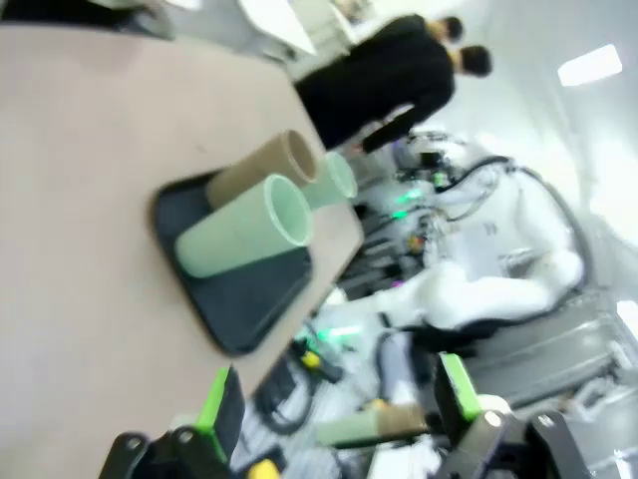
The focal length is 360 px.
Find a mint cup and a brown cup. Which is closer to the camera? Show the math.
Mint cup: at (266, 222), depth ≈ 37.6 cm
Brown cup: at (286, 155), depth ≈ 46.2 cm
Compare the depths: 37.6 < 46.2
Closer to the camera: mint cup
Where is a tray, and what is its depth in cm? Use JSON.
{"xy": [240, 303], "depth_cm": 52.6}
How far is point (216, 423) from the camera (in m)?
0.100
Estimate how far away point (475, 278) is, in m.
2.361
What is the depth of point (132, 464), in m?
0.074
